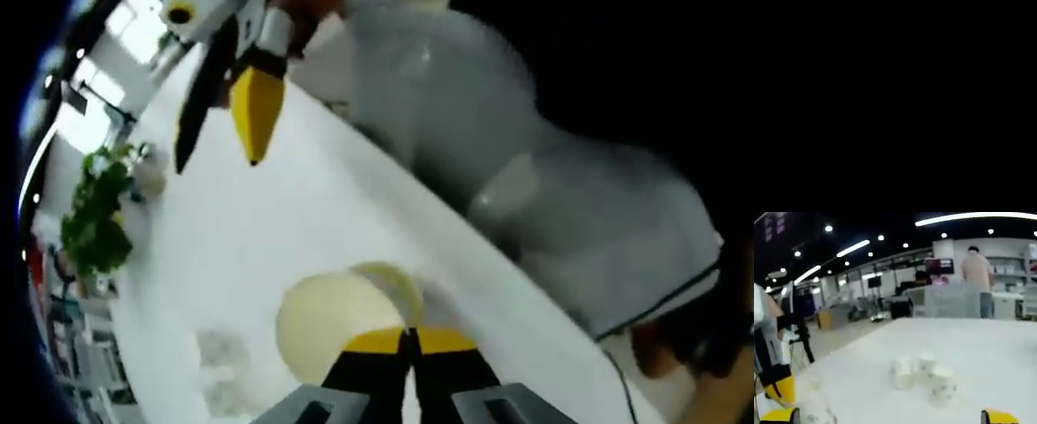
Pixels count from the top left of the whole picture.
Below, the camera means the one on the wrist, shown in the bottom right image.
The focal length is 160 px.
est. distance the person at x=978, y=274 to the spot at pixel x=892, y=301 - 3.21 m
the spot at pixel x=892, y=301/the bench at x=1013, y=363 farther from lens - the spot at pixel x=892, y=301
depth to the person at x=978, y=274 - 2.07 m
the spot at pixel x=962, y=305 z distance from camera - 1.09 m
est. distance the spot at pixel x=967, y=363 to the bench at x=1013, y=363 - 0.18 m
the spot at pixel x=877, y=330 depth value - 1.07 m
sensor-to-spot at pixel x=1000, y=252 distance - 3.76 m
